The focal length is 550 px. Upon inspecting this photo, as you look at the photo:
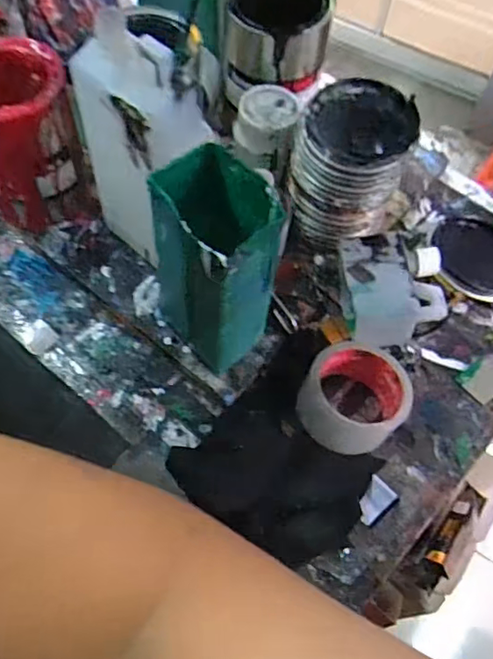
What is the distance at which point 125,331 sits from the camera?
566 mm

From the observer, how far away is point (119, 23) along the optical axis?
43.5cm

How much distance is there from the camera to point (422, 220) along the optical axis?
66.6 cm

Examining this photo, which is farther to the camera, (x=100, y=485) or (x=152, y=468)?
(x=152, y=468)

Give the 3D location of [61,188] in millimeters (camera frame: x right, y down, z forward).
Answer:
(-192, -144, 579)

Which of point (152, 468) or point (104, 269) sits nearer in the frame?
point (152, 468)

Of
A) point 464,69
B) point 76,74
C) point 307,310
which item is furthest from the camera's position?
point 464,69

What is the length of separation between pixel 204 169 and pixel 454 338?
1.044 feet

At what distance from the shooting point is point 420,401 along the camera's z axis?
21.45 inches

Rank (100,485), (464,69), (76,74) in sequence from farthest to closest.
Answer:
(464,69), (76,74), (100,485)

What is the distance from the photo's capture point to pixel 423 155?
2.247 ft

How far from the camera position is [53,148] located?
540 millimetres

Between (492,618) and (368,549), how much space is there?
1102 millimetres

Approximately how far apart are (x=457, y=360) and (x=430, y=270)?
9.6 cm

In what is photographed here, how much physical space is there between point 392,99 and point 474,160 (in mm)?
1589

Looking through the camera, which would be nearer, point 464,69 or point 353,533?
point 353,533

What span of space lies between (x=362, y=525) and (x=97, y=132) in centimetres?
41.1

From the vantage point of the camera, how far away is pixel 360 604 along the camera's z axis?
452mm

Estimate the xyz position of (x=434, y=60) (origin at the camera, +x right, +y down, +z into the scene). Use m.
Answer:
(0.612, -0.874, 1.980)

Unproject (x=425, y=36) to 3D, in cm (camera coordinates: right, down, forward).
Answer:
(57.9, -94.5, 197.3)

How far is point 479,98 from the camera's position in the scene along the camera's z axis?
74.43 inches

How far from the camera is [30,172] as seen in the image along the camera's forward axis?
543 mm

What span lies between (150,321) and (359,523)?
278mm
